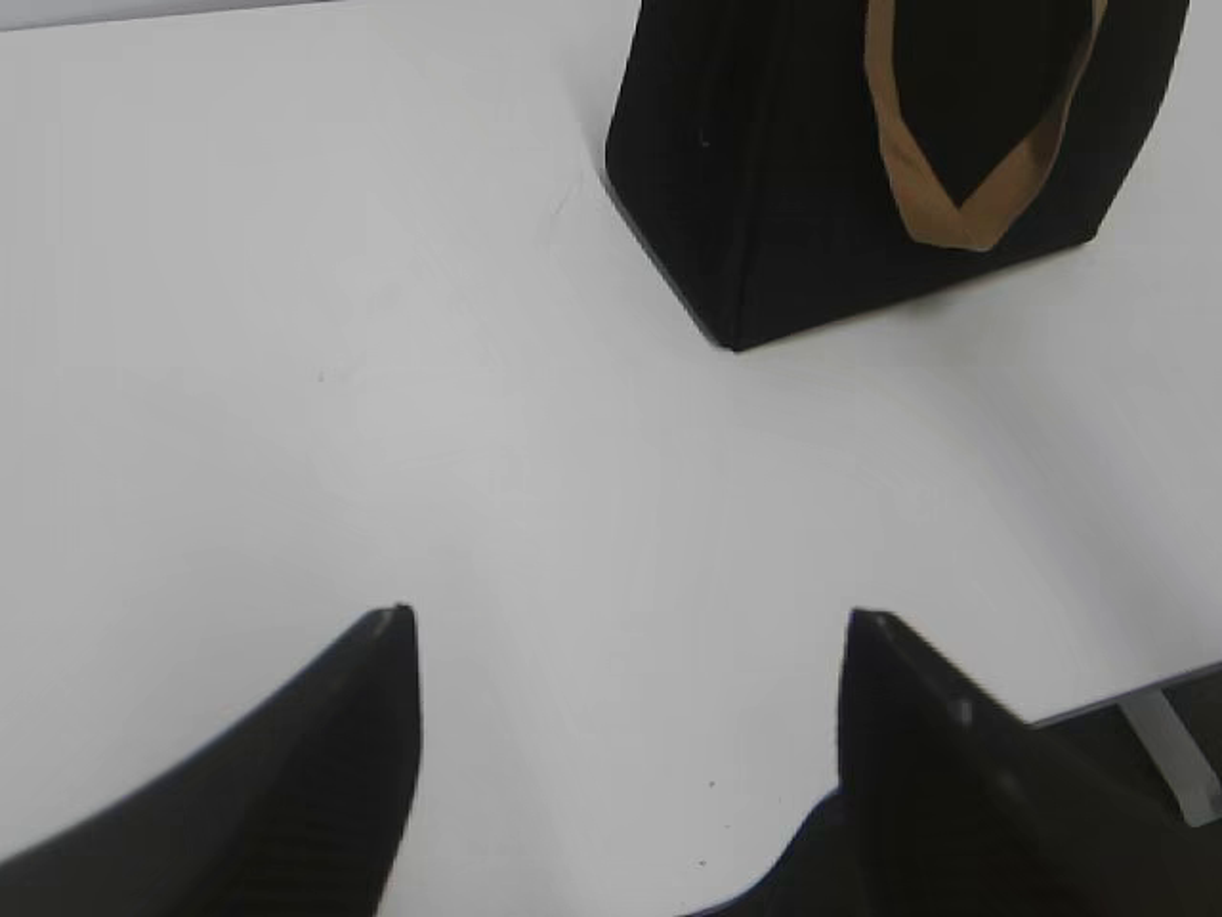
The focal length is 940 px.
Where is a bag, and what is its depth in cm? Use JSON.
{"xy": [825, 161], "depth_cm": 40.8}
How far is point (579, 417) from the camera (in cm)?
43.6
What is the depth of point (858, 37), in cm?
37.2
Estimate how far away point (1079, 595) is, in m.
0.40
